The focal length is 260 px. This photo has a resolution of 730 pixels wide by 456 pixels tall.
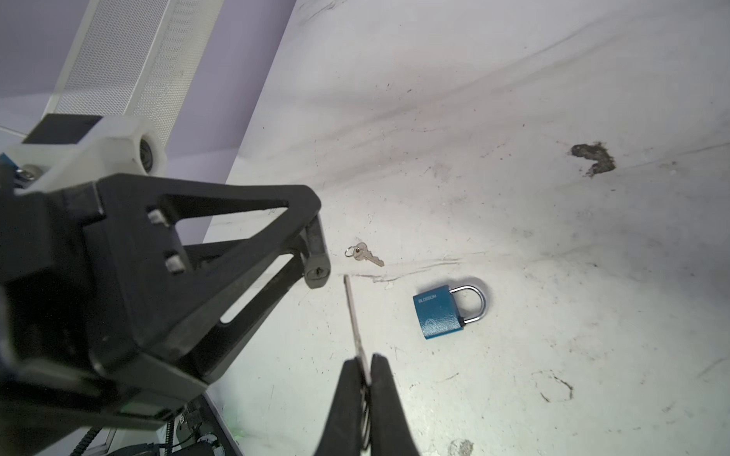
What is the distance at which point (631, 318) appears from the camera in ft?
0.596

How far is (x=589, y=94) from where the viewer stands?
0.219 metres

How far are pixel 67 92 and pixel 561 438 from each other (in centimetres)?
62.8

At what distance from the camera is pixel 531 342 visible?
20.8cm

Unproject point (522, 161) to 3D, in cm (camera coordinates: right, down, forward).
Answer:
(14.2, -5.7, 23.6)

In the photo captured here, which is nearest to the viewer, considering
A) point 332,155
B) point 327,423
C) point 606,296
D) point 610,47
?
point 327,423

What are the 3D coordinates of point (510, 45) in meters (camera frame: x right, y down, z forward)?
(0.147, -0.174, 0.263)

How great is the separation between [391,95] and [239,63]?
349 mm

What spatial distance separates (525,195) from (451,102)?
12.5 cm

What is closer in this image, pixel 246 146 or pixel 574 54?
pixel 574 54

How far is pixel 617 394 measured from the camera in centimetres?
17.9

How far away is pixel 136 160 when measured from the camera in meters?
0.135

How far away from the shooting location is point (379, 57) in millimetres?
356

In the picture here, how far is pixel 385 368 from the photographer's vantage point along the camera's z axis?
86mm

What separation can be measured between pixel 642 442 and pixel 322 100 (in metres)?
0.459

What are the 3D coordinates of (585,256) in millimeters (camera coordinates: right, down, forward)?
(168, 20, 200)

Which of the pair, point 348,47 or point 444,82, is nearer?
point 444,82

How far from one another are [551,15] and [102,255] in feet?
1.206

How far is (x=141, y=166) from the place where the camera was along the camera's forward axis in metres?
0.138

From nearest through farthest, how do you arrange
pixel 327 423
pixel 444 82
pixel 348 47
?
pixel 327 423
pixel 444 82
pixel 348 47

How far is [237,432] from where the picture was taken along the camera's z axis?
1.159 ft

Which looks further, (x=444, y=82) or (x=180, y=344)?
(x=444, y=82)

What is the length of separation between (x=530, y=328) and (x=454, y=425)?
100 mm
